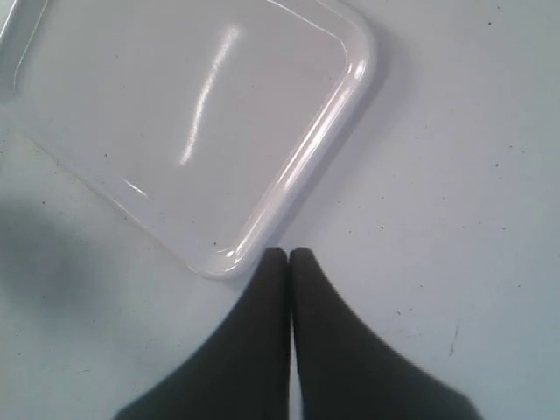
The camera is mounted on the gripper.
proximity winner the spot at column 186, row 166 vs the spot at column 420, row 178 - The spot at column 420, row 178
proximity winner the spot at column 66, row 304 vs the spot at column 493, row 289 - The spot at column 493, row 289
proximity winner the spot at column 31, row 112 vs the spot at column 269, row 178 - The spot at column 269, row 178
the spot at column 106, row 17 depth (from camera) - 32.2 centimetres
